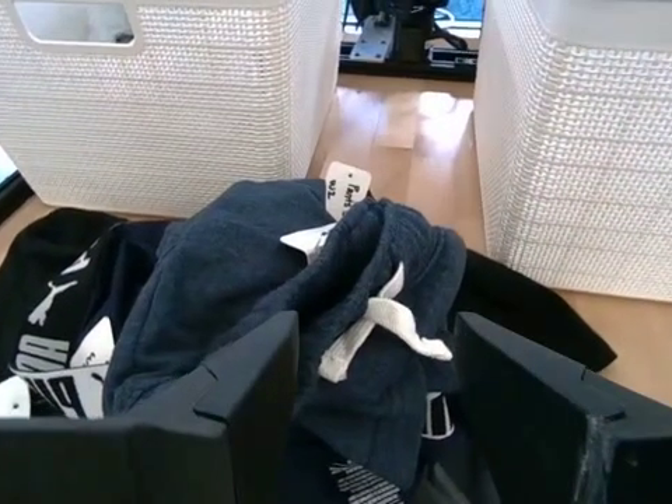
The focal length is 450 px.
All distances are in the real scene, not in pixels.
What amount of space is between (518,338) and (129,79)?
0.33m

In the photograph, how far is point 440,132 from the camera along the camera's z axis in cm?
54.3

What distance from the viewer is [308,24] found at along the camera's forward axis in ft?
1.16

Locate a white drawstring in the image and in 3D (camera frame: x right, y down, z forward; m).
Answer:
[353, 340], at (0.007, 0.034, 0.175)

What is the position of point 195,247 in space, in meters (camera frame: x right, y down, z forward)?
(-0.064, -0.002, 0.204)

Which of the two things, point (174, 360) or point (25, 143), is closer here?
point (174, 360)

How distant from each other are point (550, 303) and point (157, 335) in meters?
0.27

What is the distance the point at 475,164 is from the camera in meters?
0.49

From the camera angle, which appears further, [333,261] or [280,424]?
[333,261]

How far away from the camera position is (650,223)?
0.983 ft

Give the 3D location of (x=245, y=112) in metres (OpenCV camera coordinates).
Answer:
(-0.066, -0.102, 0.330)

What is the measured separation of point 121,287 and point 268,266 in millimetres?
99

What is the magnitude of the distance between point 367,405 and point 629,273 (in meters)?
0.26

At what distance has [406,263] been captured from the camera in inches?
7.20

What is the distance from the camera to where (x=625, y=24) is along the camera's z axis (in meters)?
0.21

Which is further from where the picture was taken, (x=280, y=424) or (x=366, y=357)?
(x=366, y=357)

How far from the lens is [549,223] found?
1.016 feet

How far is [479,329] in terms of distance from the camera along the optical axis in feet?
0.30
